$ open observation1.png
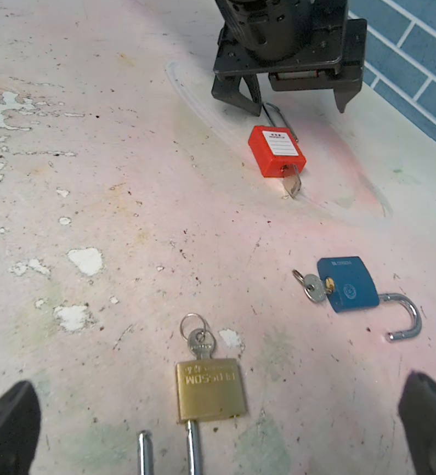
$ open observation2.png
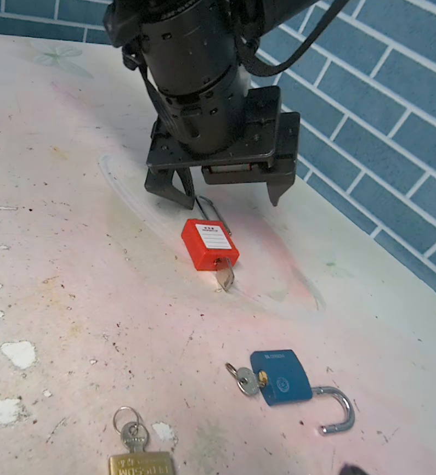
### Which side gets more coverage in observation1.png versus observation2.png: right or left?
left

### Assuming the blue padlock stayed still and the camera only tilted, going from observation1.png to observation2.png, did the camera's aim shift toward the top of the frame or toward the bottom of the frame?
toward the top of the frame

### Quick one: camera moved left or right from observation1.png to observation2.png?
right

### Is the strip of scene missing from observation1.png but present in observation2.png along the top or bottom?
top

